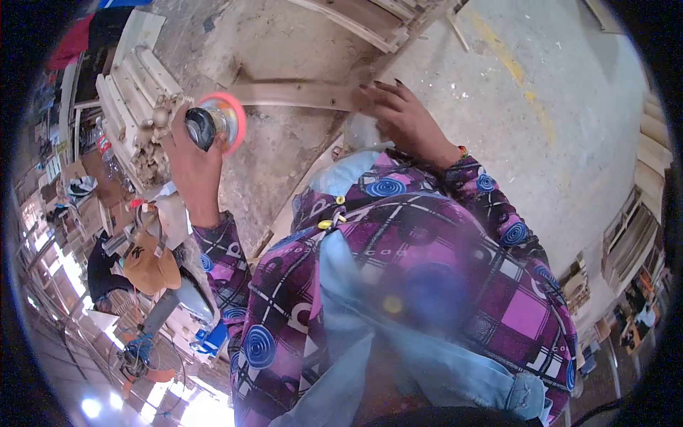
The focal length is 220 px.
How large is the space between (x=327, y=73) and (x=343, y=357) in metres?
0.389

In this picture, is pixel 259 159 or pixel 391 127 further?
pixel 259 159

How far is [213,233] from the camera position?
0.825 feet

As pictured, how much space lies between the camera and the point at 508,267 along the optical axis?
13.2 centimetres

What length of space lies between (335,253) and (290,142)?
0.984ft

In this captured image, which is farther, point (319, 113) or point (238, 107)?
point (319, 113)

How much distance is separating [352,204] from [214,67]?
16.76 inches

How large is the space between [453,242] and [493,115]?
1.304 meters

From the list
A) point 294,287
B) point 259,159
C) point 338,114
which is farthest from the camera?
point 259,159

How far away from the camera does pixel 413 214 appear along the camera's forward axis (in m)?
0.170

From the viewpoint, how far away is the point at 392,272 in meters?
0.148

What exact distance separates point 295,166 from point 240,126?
0.463ft

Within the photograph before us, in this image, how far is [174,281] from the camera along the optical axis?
56.4 cm

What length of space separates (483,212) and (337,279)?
0.249m

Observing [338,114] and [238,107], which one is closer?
[238,107]

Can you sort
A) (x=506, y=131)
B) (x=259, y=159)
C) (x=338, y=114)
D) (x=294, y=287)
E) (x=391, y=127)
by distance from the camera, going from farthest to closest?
1. (x=506, y=131)
2. (x=259, y=159)
3. (x=338, y=114)
4. (x=391, y=127)
5. (x=294, y=287)

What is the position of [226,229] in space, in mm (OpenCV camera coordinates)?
(-166, 16, 269)

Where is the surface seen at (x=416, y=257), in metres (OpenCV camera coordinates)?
(0.051, 0.028, 0.150)

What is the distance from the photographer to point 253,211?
0.485 metres

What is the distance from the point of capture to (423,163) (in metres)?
0.304

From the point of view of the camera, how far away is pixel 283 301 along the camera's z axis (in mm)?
163

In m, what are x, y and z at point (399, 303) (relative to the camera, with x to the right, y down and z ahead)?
(0.036, 0.058, 0.135)

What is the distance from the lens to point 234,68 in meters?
0.322
